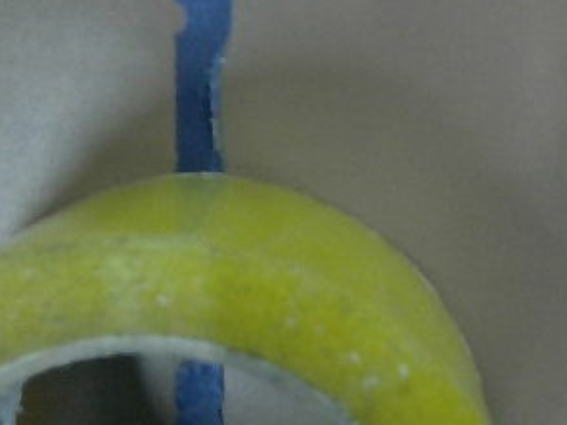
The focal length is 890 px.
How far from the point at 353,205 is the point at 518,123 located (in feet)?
0.113

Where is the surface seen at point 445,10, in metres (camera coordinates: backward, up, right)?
(-0.155, 0.036, 0.029)

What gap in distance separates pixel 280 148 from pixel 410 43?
3.1 cm

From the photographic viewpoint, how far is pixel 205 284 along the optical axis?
0.122 m

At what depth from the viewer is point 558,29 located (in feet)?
0.505

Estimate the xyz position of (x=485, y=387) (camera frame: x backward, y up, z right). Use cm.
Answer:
(-17.8, -3.6, 4.1)

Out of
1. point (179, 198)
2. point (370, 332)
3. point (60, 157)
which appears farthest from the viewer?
point (60, 157)

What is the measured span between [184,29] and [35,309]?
0.061m

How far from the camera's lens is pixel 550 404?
0.178 meters

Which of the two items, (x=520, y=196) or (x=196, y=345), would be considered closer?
(x=196, y=345)

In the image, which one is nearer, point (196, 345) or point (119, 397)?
point (196, 345)

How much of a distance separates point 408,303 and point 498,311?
0.036 meters

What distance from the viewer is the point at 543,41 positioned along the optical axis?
0.508ft

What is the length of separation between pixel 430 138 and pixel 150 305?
0.066 meters

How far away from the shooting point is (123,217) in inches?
5.53

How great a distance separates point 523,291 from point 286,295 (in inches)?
2.67

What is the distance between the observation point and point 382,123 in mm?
163

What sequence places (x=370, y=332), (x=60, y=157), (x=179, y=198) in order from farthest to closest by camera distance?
(x=60, y=157) → (x=179, y=198) → (x=370, y=332)

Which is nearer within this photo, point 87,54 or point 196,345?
point 196,345

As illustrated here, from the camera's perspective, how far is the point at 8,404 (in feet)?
0.581

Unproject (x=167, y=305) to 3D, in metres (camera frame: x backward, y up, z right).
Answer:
(-0.122, -0.012, -0.015)

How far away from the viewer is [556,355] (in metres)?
0.175

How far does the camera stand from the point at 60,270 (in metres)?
0.123
